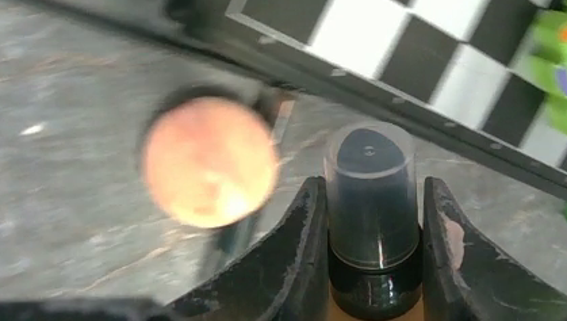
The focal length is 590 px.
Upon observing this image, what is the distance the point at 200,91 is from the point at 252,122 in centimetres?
2.9

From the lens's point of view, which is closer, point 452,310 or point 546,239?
point 452,310

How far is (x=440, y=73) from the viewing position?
0.271 m

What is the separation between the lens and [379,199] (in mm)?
116

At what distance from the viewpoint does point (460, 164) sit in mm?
347

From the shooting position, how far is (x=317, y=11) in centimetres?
23.8

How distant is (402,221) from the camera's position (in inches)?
4.69

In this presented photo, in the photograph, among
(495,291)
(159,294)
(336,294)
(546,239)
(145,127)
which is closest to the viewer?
(495,291)

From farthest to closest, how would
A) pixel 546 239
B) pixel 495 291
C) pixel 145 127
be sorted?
pixel 546 239 > pixel 145 127 > pixel 495 291

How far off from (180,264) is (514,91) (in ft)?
0.630

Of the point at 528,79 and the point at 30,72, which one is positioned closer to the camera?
the point at 30,72

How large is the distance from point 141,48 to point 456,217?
7.27 inches

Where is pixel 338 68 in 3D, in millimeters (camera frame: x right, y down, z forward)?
(24, -40, 251)

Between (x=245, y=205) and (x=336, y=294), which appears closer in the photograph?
(x=336, y=294)

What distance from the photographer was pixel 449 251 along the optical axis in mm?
95

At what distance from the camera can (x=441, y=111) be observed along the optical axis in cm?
27.9

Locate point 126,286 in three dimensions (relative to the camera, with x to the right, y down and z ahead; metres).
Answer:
(-0.073, 0.060, 0.302)

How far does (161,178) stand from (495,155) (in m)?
0.171

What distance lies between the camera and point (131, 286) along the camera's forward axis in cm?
30.3

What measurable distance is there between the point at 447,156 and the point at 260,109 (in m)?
0.124

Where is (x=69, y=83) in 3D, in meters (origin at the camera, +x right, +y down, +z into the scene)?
(-0.086, -0.032, 0.255)

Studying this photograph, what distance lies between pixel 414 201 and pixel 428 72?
0.160 meters

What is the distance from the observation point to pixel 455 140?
11.39 inches
